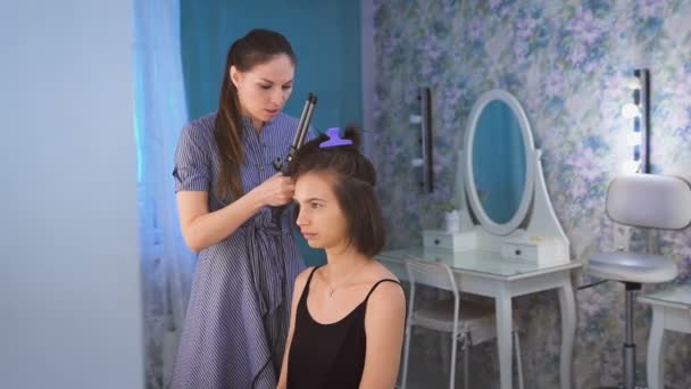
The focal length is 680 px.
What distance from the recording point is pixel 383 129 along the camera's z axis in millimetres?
3783

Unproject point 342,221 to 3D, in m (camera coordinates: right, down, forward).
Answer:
(0.00, 0.05, 1.18)

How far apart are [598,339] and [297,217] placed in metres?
1.97

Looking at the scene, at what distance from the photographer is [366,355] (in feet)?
3.73

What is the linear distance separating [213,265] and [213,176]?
0.18m

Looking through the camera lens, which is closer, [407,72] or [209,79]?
[209,79]

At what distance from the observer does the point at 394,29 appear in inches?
144

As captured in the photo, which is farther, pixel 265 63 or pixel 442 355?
pixel 442 355

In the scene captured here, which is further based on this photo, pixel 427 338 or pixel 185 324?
pixel 427 338

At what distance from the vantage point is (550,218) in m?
2.87

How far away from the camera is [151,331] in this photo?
291cm

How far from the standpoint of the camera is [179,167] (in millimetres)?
1335

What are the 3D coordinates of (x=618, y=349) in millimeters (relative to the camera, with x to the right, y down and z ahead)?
(1103, 626, 2727)

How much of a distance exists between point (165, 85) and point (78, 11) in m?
2.14

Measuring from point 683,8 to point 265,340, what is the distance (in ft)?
6.55

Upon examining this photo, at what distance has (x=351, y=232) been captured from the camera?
1193 mm

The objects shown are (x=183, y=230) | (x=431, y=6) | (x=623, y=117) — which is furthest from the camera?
(x=431, y=6)

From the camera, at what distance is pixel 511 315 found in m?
2.85

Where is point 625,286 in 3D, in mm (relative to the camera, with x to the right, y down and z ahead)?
(999, 326, 2408)

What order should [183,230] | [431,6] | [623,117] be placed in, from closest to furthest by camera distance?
[183,230]
[623,117]
[431,6]

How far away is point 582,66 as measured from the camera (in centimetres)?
275

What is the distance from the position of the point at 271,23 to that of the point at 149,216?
1.09 metres

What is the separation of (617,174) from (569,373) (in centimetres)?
84
